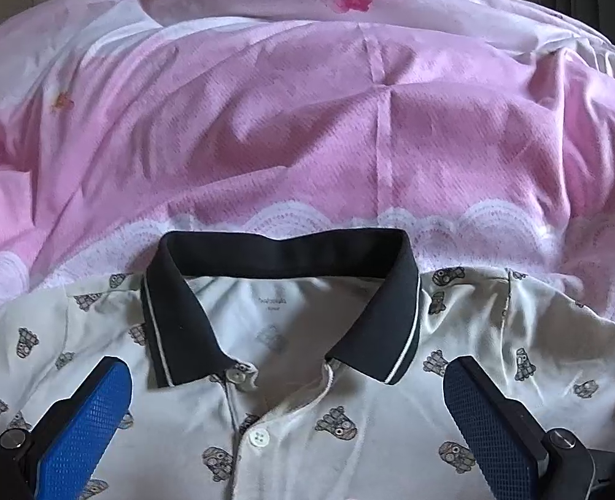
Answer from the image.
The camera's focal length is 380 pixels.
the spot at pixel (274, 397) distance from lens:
19.9cm
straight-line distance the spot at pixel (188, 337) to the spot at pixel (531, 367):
21.3cm
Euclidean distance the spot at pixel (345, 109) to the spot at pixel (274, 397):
19.6cm
